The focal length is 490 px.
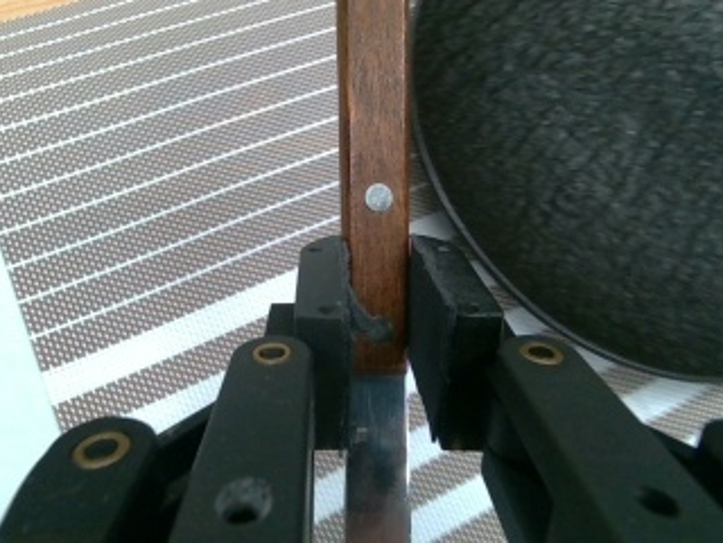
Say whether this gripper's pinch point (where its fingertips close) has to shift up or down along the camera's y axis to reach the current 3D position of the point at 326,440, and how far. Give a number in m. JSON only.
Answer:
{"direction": "down", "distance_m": 0.021}

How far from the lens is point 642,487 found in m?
0.052

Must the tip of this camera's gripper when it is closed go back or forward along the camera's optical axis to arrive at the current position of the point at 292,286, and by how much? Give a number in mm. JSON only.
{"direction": "forward", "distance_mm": 60}

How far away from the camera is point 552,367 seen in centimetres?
7.2

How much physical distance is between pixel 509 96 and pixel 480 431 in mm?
155

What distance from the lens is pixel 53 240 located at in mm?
162

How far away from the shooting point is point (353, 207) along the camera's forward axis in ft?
0.316

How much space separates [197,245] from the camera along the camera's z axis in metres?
0.171

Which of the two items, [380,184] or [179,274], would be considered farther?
[179,274]

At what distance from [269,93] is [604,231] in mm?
140

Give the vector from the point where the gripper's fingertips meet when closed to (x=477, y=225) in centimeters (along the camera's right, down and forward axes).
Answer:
(3.8, -2.2, 5.9)

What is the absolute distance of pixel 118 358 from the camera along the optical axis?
0.157 metres

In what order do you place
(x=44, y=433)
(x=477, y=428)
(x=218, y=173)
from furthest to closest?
1. (x=218, y=173)
2. (x=44, y=433)
3. (x=477, y=428)

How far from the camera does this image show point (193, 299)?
0.166 metres

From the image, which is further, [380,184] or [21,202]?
[21,202]

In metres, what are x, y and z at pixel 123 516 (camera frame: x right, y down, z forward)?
(-0.025, 0.026, 0.049)

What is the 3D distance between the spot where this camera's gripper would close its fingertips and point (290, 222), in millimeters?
76

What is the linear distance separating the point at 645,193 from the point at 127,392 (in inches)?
8.15

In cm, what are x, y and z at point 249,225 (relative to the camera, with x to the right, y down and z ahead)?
(-4.1, -1.7, 17.6)

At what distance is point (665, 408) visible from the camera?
18.9 cm

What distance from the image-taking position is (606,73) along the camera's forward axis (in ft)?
0.697

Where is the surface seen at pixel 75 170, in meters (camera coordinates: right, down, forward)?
(-0.104, -0.037, 0.169)

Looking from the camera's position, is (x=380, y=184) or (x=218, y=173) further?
(x=218, y=173)

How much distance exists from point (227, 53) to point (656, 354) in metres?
0.193

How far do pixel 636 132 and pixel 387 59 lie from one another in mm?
158

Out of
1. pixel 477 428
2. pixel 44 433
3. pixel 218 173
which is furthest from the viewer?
pixel 218 173

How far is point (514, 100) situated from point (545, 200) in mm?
43
